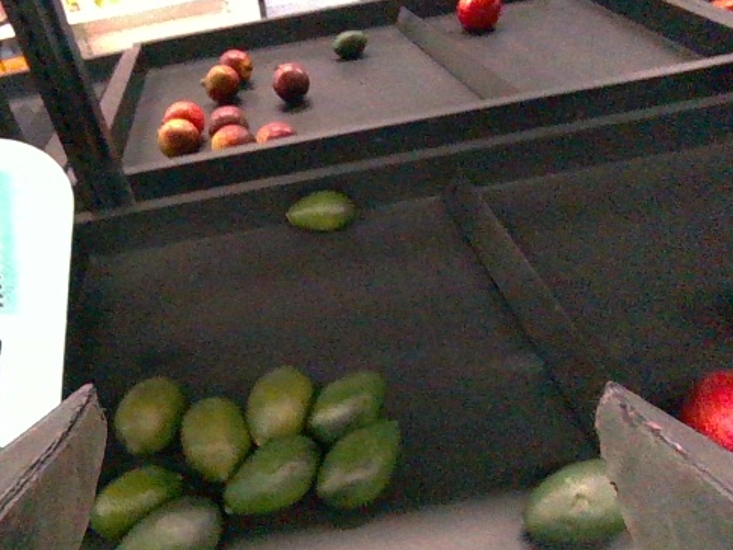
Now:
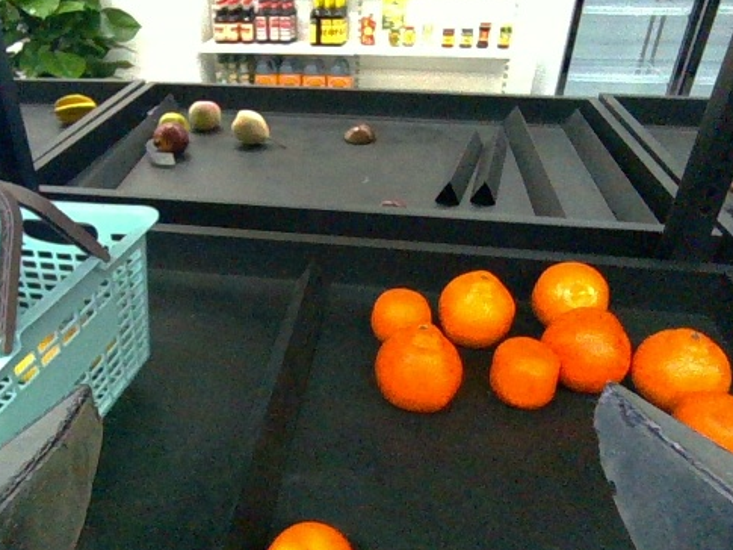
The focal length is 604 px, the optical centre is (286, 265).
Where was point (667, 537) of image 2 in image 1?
on the gripper
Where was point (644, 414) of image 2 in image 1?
on the gripper
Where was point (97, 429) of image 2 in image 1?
on the gripper
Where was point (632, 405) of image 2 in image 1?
on the gripper
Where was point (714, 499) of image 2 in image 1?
on the gripper
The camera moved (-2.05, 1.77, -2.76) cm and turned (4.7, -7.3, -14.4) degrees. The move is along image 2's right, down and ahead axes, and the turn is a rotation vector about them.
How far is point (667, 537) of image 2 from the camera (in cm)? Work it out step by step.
Same point in image 1: it moves with the camera, so can't triangulate
Estimated depth ≈ 8.3 cm
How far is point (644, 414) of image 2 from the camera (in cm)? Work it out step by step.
Same point in image 1: it moves with the camera, so can't triangulate
Estimated depth ≈ 8.8 cm
